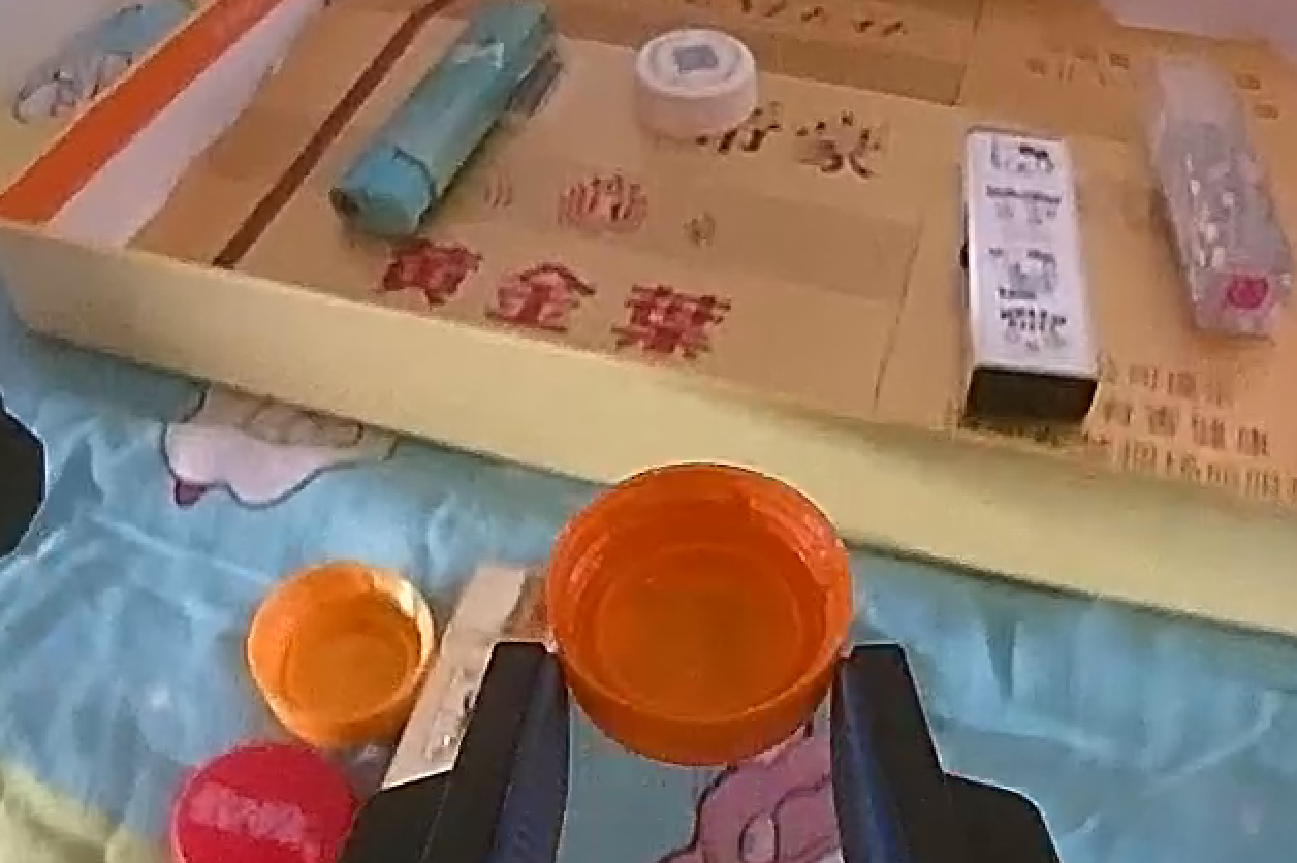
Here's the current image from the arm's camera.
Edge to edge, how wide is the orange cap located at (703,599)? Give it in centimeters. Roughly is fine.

Roughly 3 cm.

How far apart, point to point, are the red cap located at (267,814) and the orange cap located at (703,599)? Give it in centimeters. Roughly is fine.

Roughly 9 cm.

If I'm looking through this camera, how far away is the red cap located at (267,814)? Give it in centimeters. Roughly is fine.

Roughly 17 cm.

